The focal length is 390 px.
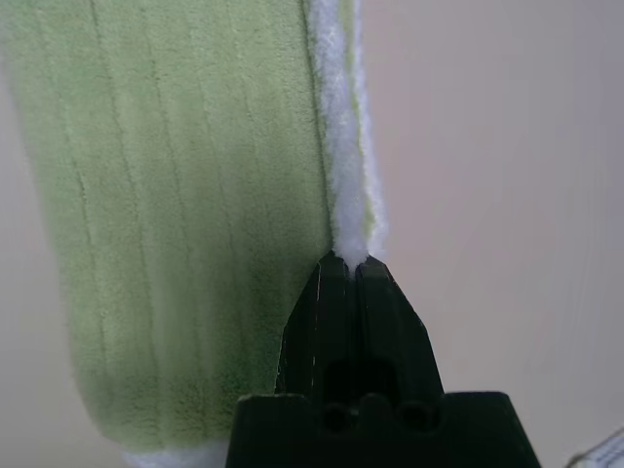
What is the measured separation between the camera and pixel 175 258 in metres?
0.12

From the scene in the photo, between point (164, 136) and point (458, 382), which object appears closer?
point (164, 136)

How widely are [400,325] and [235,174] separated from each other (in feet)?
0.24

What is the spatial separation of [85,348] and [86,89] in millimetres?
83

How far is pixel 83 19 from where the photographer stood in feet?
0.37

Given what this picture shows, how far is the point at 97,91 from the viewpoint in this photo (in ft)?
0.38

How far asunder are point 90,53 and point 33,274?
0.07 meters

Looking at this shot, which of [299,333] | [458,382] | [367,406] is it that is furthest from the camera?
[458,382]

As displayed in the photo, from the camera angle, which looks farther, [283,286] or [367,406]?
[283,286]

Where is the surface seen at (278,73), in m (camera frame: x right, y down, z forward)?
(-0.009, -0.055, 0.128)

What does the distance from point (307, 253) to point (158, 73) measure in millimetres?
78

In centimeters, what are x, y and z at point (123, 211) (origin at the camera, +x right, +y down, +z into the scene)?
(-5.9, -0.8, 12.3)

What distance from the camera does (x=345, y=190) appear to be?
0.14 meters

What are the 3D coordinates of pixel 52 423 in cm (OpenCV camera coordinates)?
(-8.5, 6.3, 12.6)

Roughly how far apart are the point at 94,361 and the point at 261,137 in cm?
9.2

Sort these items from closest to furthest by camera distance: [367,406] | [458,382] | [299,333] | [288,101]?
[367,406]
[299,333]
[288,101]
[458,382]

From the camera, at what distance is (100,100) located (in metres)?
0.12

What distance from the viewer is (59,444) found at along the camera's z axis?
0.13 metres

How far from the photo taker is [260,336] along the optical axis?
0.14 meters

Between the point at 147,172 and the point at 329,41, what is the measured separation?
0.247 ft

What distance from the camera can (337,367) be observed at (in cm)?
8.0

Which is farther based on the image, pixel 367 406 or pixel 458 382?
pixel 458 382

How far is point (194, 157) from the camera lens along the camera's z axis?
12.6 cm
